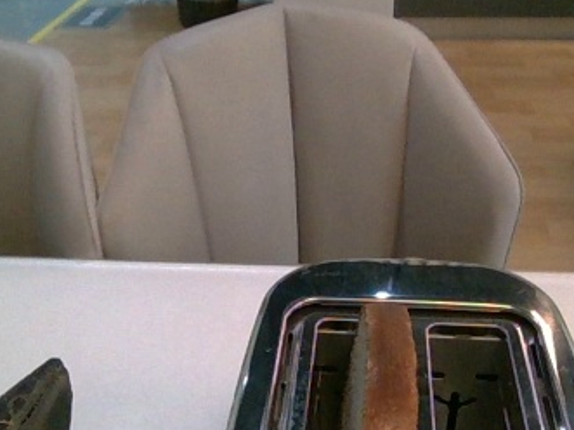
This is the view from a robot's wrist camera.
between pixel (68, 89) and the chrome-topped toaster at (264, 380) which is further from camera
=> Pixel (68, 89)
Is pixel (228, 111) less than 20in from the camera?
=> No
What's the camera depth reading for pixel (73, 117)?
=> Around 31.2in
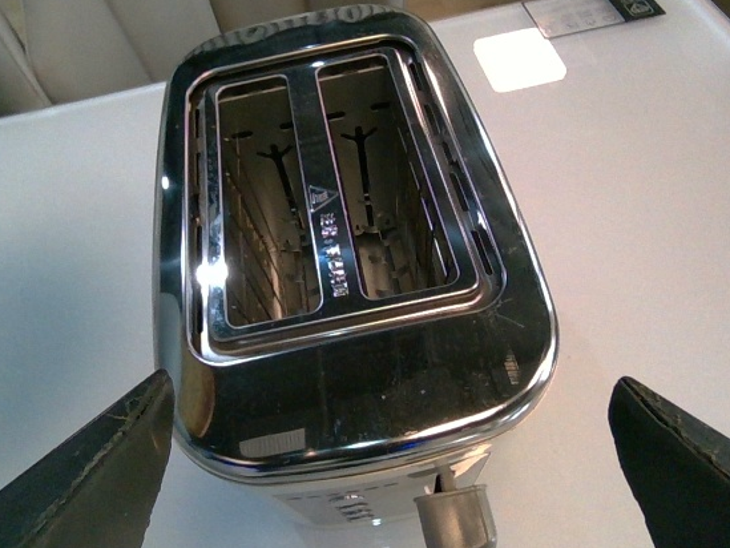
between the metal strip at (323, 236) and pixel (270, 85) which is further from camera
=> Pixel (270, 85)
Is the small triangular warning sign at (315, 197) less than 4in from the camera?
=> No
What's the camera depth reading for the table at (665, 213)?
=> Around 17.5in
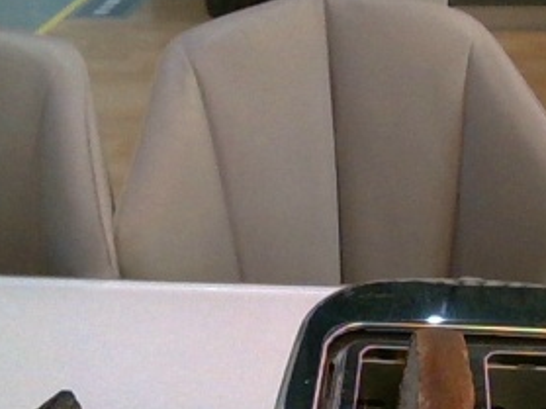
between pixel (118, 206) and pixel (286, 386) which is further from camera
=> Pixel (118, 206)
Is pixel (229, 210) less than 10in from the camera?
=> No
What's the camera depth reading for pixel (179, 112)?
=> Around 32.4in
